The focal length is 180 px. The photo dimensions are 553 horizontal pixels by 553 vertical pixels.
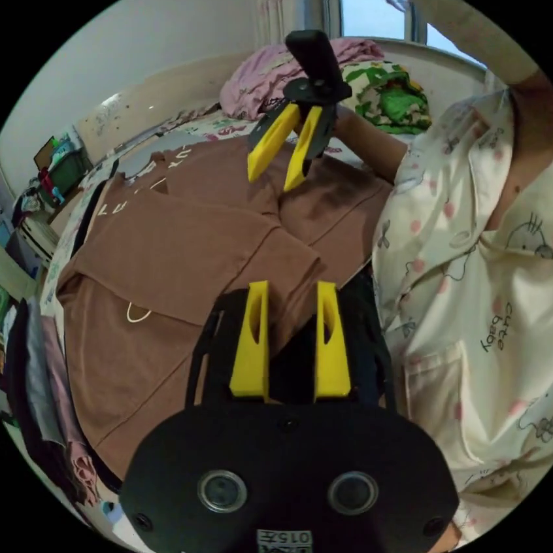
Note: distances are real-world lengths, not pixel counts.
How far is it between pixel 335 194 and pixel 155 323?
29.4 centimetres

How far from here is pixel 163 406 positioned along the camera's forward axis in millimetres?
126

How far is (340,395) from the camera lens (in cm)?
5.8

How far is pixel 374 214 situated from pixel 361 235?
0.051 m

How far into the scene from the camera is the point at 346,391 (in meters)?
0.058

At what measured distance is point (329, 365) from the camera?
0.068 m

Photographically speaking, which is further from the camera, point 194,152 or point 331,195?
point 194,152

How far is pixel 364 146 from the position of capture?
24.8 centimetres

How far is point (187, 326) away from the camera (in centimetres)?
16.9

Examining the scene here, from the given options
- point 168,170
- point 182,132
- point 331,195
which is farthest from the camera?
point 182,132

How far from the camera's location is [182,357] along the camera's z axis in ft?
0.494

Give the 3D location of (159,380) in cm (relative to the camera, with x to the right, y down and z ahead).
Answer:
(-11.3, 9.7, 14.0)

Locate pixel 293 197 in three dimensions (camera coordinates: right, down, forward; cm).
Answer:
(2.5, -11.9, 26.2)

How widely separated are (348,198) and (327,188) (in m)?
0.038

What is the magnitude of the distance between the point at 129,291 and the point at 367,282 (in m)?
0.293

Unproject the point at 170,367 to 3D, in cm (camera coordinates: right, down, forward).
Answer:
(-10.2, 8.4, 14.6)

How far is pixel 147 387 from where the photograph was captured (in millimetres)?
136

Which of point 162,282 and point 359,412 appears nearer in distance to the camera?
point 359,412

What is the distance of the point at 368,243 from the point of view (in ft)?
0.656

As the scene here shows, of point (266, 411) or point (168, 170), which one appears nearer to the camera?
point (266, 411)

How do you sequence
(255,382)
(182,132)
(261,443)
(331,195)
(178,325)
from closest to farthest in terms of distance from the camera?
(261,443), (255,382), (178,325), (331,195), (182,132)

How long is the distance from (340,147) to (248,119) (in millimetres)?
573

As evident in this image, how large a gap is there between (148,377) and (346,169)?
418 mm
